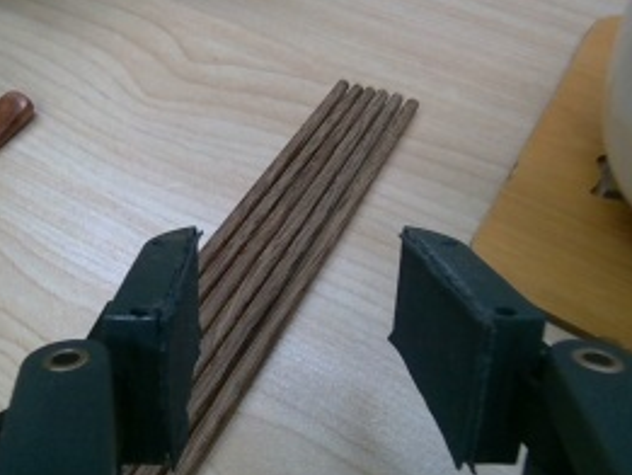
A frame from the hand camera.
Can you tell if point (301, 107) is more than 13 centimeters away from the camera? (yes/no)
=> yes
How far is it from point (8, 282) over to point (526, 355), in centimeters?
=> 15.8 centimeters
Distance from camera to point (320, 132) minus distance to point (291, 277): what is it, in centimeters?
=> 2.7 centimeters
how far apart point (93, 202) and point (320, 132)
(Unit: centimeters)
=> 8.6 centimeters
